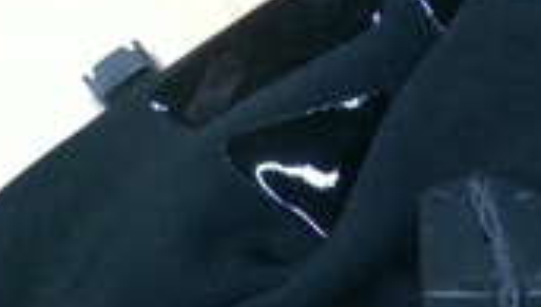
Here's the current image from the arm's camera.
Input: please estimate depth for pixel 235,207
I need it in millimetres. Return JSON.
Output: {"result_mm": 123}
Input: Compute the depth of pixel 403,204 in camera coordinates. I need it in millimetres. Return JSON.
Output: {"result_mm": 116}
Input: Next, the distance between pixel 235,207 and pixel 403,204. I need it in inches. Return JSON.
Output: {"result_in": 1}
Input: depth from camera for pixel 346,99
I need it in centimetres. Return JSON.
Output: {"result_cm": 13}
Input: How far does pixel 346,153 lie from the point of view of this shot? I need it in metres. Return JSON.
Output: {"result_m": 0.13}
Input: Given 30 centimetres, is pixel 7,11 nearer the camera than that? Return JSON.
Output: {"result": true}
